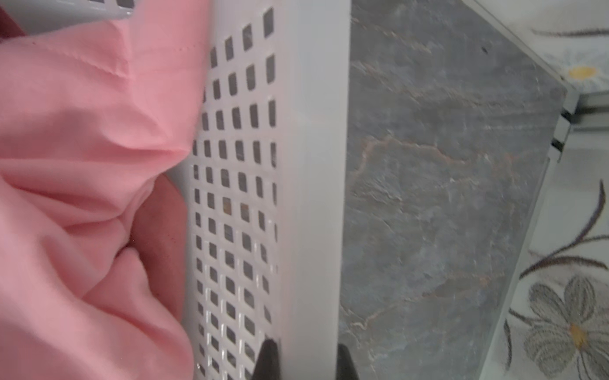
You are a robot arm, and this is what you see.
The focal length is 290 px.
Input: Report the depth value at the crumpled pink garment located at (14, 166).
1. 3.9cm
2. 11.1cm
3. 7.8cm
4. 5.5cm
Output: 2.
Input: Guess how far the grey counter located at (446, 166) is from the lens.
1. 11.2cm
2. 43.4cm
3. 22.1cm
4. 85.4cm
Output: 3.
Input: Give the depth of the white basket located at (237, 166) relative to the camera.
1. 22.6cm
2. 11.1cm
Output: 2.
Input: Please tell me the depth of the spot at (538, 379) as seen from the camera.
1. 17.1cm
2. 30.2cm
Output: 2.
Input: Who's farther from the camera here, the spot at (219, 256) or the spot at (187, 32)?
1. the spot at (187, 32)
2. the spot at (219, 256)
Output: 2.
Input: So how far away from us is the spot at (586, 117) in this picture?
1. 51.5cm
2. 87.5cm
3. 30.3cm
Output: 3.
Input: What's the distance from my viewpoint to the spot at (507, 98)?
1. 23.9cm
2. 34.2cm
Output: 1.
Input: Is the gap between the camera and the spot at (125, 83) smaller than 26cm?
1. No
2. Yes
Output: 2.
